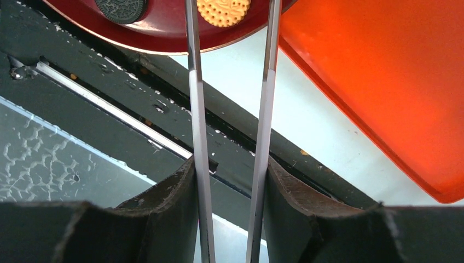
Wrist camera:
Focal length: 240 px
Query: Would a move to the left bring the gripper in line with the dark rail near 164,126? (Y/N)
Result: Y
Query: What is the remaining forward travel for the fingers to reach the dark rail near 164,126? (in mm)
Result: Around 101 millimetres
